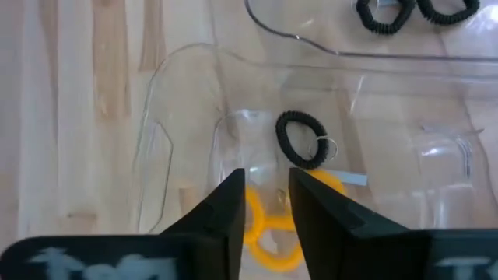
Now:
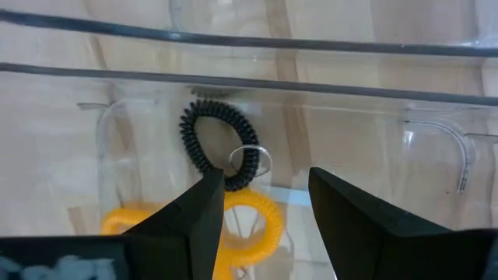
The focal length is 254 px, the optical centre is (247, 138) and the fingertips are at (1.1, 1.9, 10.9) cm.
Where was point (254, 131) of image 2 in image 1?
[325, 130]
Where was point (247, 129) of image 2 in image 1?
[321, 128]
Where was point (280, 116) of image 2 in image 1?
[342, 121]
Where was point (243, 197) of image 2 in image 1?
[318, 173]
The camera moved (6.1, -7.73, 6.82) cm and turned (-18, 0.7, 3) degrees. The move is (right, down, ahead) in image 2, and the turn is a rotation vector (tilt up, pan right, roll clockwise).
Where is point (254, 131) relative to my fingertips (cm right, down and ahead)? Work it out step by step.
In image 1: (325, 130)
Lens distortion: small
Corrected for the turn = (325, 130) rotated by (18, -0.7, -3) degrees = (324, 42)
Parallax in y = 42 - 131 = -89 px
Pixels from centre = 42 - 138 = -96 px
Depth = (focal length * move down - pixels from centre * move ahead) / parallax = (254 * (-7.73) - (-96) * 6.82) / (-89) = (-1963.42 - (-654.72)) / (-89) = -1308.7 / (-89) = 14.7 cm
Right of the camera = (x - centre x) * depth / focal length = (254 - 247) * 14.7 / 254 = 0.4 cm
Down from the camera = (y - centre y) * depth / focal length = (131 - 138) * 14.7 / 254 = -0.4 cm
From the fingertips = (right, down, depth) - fingertips = (0.4, -0.4, 14.7) - (1.1, 1.9, 10.9) = (-0.7, -2.3, 3.8) cm
Between the fingers? no
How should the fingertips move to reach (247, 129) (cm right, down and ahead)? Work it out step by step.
In image 1: (321, 128)
Lens distortion: small
Corrected for the turn = (321, 128) rotated by (18, -0.7, -3) degrees = (320, 40)
Parallax in y = 40 - 129 = -89 px
Pixels from centre = 40 - 138 = -98 px
Depth = (focal length * move down - pixels from centre * move ahead) / parallax = (254 * (-7.73) - (-98) * 6.82) / (-89) = (-1963.42 - (-668.36)) / (-89) = -1295.06 / (-89) = 14.6 cm
Right of the camera = (x - centre x) * depth / focal length = (247 - 247) * 14.6 / 254 = 0.0 cm
Down from the camera = (y - centre y) * depth / focal length = (129 - 138) * 14.6 / 254 = -0.5 cm
From the fingertips = (right, down, depth) - fingertips = (0.0, -0.5, 14.6) - (1.1, 1.9, 10.9) = (-1.1, -2.4, 3.7) cm
Between the fingers? no
